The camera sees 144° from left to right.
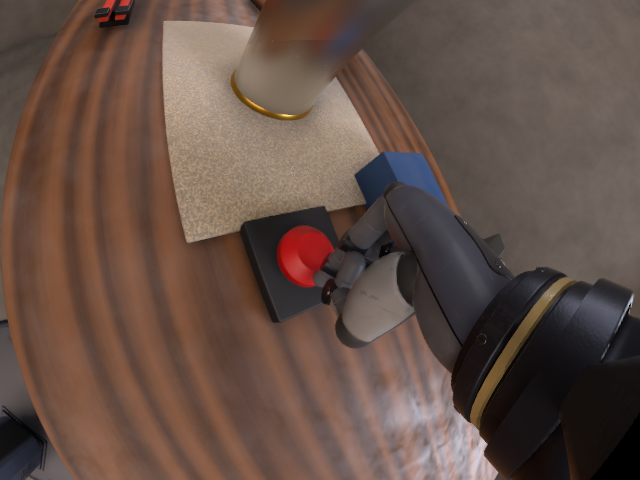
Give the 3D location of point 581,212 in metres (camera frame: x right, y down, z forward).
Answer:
(1.423, -0.150, 0.857)

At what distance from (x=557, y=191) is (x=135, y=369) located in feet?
5.589

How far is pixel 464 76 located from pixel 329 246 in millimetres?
1694

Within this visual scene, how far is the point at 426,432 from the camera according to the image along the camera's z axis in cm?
24.4

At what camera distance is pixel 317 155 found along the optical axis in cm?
28.5

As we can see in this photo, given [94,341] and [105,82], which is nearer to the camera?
[94,341]

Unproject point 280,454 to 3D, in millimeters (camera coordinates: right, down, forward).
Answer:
(-34, 182, 161)

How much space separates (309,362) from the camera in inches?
8.12

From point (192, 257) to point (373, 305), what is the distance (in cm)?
15.0

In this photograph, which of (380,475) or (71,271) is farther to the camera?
(380,475)

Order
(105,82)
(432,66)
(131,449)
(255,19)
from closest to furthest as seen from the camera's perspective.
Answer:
1. (131,449)
2. (105,82)
3. (255,19)
4. (432,66)

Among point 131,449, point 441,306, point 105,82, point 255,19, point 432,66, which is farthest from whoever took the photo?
point 432,66

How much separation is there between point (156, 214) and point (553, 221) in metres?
1.678

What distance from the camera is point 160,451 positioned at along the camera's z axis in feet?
0.382

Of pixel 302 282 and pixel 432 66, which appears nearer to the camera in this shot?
pixel 302 282

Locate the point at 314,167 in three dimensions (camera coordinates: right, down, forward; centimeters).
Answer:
(-0.6, -8.1, 27.6)

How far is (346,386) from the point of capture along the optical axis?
215 millimetres

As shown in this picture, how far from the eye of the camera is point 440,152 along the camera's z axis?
1.511 meters

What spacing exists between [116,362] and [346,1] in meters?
0.322

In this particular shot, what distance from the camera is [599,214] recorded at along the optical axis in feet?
2.505

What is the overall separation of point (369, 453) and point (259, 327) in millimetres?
184

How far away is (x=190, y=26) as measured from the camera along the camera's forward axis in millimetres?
251

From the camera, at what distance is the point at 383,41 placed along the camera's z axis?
1.544 meters
